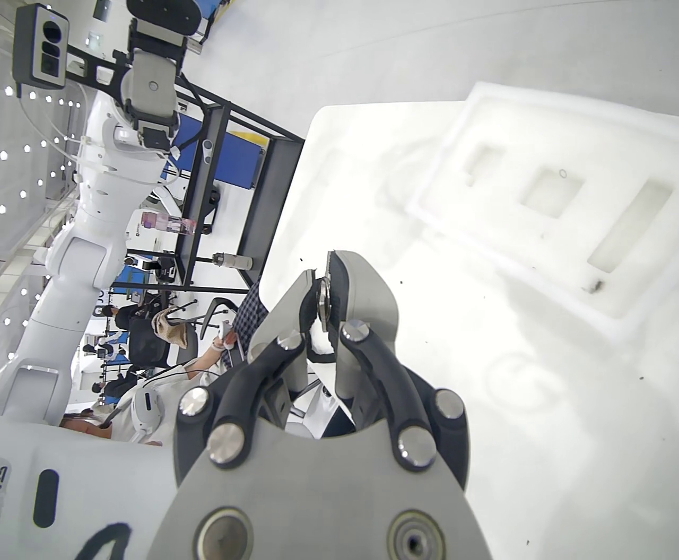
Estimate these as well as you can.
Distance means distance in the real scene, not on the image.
How far are the point at column 492, row 385 and the point at column 591, row 311 from each other?
15.5 cm
What's the distance from my viewpoint to the point at column 89, row 190?
39.4 cm
How far does the camera sit from the point at column 591, row 311?
23.4 cm
Given the point at column 492, row 385 and the point at column 372, row 374, return the one farther from the camera.
the point at column 492, row 385
I'd like to know which is nearer the camera: the point at column 235, row 118 or the point at column 322, row 35.
the point at column 235, row 118
Camera distance of the point at column 539, row 368?
29.1 cm
In three-dimensional space, how far apart are the point at column 322, row 35 and the point at column 89, row 190?
223.8 cm
